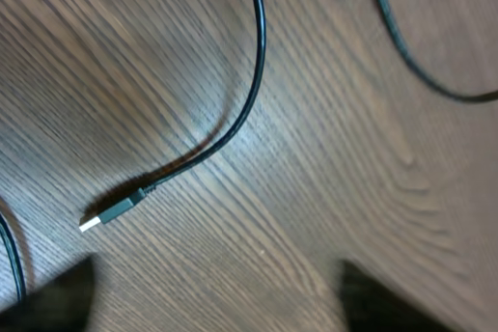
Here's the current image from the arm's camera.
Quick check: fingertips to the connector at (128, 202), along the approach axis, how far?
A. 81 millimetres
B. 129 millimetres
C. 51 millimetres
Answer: A. 81 millimetres
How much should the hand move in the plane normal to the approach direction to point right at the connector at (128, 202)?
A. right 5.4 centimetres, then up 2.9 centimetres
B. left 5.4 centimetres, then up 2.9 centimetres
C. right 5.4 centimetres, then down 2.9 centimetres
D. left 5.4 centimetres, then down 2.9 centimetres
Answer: D. left 5.4 centimetres, then down 2.9 centimetres
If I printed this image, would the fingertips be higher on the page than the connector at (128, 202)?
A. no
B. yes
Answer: A. no
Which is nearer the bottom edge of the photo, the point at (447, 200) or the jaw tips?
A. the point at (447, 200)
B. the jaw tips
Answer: B. the jaw tips
